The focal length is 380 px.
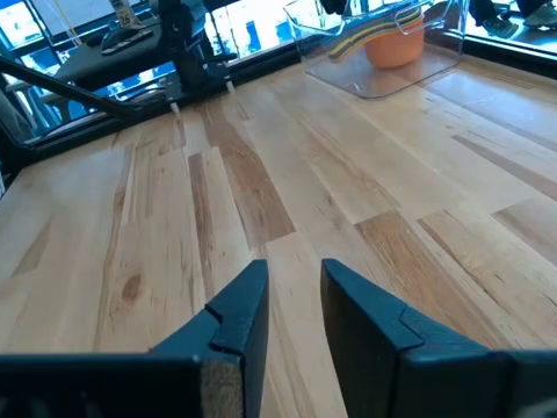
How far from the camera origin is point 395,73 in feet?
1.717

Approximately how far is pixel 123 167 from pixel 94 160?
97 millimetres

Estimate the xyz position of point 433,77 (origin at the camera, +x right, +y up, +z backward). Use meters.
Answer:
(0.202, 0.172, -0.498)

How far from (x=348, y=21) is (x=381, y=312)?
49.8cm

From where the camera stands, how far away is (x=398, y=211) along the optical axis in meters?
0.311

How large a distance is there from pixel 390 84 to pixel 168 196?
328 millimetres

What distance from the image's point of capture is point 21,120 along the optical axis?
0.679 metres

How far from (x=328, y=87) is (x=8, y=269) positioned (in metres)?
0.479

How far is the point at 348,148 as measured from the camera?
41.3cm

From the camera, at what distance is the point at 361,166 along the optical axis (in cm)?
37.8

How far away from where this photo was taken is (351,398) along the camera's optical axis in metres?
0.082

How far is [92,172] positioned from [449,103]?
0.500 metres

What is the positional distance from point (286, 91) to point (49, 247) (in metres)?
0.407

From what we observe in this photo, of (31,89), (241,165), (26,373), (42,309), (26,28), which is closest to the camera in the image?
(26,373)

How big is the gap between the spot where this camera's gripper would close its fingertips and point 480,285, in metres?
0.179

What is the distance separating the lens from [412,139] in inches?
15.38

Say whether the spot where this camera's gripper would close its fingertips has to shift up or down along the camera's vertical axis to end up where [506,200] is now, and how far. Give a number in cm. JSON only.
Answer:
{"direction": "up", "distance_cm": 2.5}

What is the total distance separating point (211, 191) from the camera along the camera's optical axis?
420 millimetres

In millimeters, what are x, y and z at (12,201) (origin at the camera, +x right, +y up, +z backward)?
(-413, 12, -561)

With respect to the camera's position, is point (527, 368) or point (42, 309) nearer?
point (527, 368)

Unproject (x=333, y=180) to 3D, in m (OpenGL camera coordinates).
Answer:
(0.054, 0.028, -0.372)

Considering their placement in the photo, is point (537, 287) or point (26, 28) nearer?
point (537, 287)

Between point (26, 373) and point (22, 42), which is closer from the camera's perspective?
point (26, 373)

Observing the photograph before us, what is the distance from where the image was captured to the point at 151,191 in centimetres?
46.0

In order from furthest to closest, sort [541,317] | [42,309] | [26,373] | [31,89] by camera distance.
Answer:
[31,89], [42,309], [541,317], [26,373]

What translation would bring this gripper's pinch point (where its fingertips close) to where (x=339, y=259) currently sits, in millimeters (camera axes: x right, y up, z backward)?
(40, -19, -179)

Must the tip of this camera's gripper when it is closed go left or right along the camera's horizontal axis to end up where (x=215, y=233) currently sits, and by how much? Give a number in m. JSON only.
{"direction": "left", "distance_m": 0.066}
